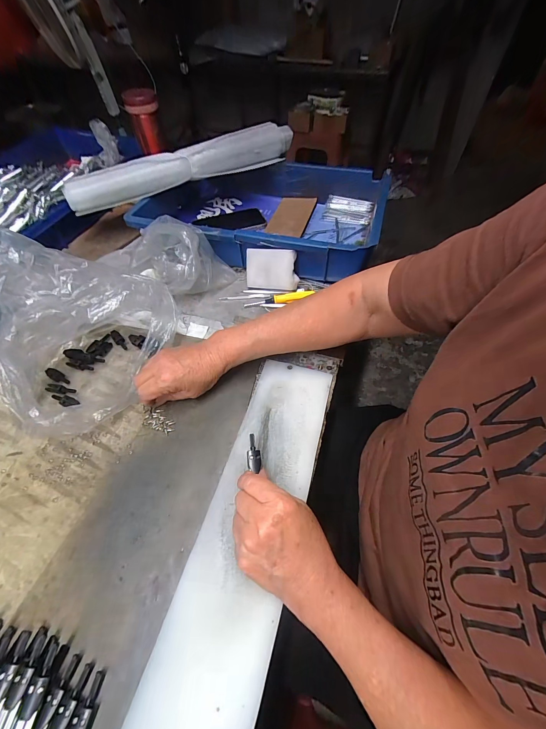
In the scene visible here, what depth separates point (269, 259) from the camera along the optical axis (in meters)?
0.47

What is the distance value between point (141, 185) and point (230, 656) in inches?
25.87

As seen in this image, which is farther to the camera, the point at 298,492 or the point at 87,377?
the point at 87,377

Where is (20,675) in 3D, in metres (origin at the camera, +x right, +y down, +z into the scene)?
(-0.192, 0.236, 0.216)

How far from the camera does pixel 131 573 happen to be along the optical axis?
270 millimetres

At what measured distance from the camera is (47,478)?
1.065 feet

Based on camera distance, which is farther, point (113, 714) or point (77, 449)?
point (77, 449)

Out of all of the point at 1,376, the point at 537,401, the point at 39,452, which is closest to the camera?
the point at 537,401

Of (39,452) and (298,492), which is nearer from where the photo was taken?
(298,492)

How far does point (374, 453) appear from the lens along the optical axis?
1.316 ft

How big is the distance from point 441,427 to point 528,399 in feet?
0.22

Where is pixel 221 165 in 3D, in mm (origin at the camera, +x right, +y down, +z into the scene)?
(-96, -368, 561)

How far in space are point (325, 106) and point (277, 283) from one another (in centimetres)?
127.9

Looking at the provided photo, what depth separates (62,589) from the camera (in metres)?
0.26

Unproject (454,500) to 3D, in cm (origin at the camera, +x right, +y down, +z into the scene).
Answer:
(12.8, 9.6, 20.1)

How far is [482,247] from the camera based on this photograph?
0.730ft

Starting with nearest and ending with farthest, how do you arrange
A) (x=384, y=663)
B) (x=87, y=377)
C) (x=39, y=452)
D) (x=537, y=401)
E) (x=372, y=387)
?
(x=537, y=401)
(x=384, y=663)
(x=39, y=452)
(x=87, y=377)
(x=372, y=387)

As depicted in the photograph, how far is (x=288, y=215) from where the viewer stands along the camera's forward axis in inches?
24.42

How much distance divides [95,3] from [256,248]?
70.33 inches

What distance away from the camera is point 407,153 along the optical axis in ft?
5.43

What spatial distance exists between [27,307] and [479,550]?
49.1cm

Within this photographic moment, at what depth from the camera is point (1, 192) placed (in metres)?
0.54

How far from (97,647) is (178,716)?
86 mm
